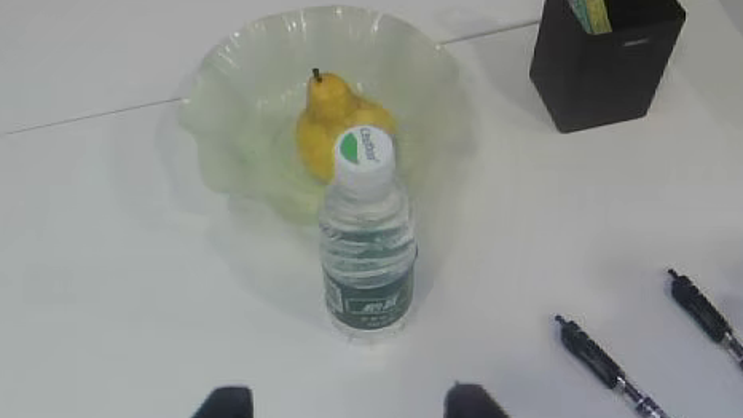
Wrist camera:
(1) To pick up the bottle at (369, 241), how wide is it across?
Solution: It measures about 5 cm.
